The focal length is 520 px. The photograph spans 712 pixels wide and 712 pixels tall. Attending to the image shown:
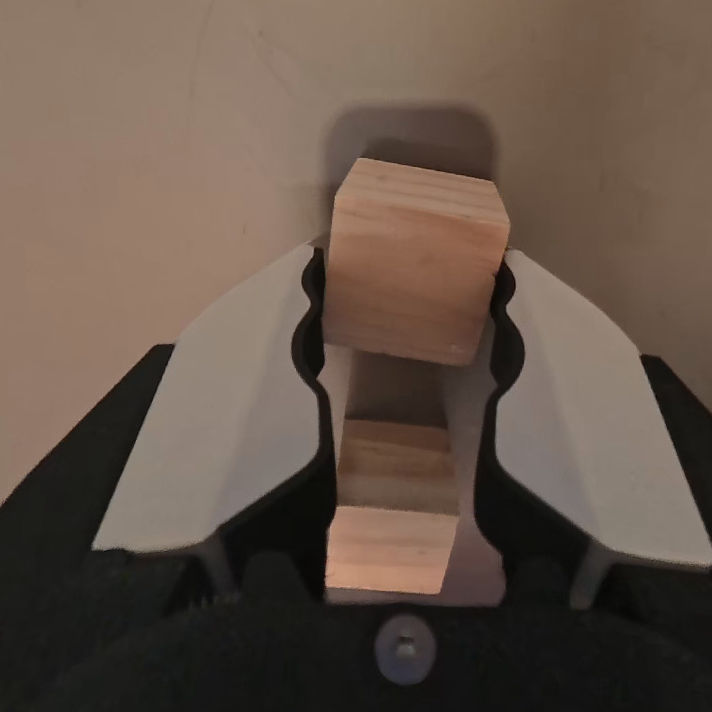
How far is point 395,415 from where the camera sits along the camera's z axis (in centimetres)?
19.1

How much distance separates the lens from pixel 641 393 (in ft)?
0.264

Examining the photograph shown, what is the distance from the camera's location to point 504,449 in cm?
7.4

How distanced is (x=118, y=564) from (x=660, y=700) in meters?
0.058

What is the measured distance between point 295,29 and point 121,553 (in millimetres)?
119

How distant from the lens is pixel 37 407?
19.9 centimetres

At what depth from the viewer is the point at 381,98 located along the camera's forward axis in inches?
5.12

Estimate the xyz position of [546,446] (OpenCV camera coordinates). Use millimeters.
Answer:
(28, 12, 74)

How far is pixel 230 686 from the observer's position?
0.052 m

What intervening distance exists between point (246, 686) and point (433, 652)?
0.017 meters

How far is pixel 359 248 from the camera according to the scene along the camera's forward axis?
11.3 cm

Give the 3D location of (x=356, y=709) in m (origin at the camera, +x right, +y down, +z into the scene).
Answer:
(0.001, 0.030, 0.050)

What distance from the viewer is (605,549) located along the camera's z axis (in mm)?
62

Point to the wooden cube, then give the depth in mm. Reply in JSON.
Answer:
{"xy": [416, 271], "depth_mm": 115}

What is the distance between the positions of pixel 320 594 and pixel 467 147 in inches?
6.49
